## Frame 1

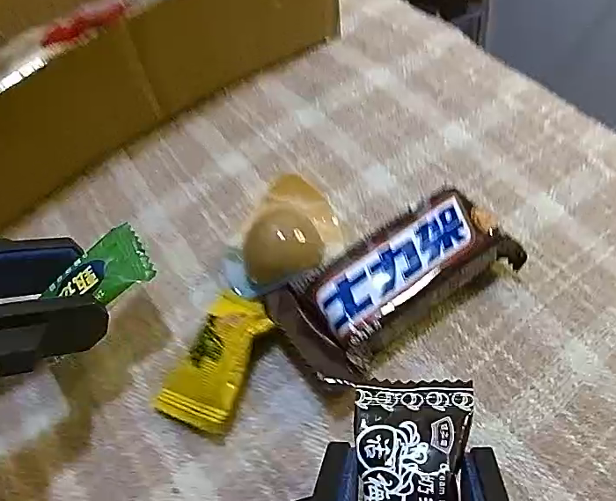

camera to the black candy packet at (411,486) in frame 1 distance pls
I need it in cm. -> 10.9
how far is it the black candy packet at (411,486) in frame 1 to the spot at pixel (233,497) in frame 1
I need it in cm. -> 6.2
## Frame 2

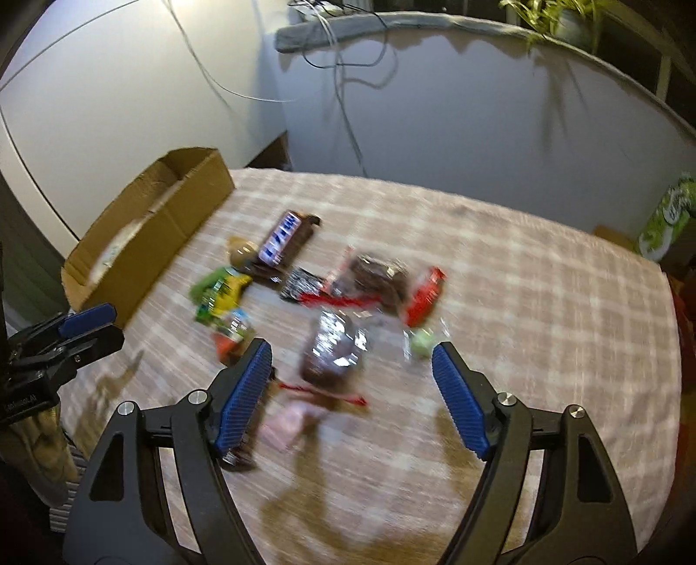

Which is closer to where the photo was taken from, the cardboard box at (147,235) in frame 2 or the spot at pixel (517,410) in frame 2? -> spot at pixel (517,410) in frame 2
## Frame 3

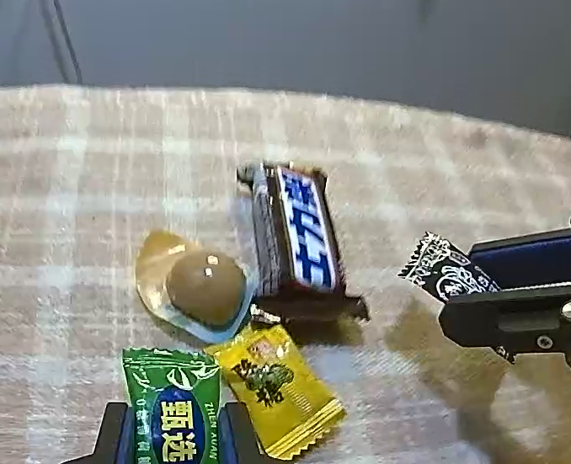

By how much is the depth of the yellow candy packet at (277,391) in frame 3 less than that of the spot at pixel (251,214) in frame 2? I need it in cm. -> 13.1
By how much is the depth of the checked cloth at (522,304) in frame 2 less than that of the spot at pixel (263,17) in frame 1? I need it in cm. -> 4.8
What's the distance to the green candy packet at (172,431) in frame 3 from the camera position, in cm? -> 11.4
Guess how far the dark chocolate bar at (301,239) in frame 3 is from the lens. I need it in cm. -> 18.9
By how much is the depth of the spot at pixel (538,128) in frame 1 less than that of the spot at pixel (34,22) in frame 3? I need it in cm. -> 37.0
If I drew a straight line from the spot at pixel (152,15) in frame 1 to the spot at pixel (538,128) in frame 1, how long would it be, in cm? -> 16.4
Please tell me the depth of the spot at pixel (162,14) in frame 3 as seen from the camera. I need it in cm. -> 62.0
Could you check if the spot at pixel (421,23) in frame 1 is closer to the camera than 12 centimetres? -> No.
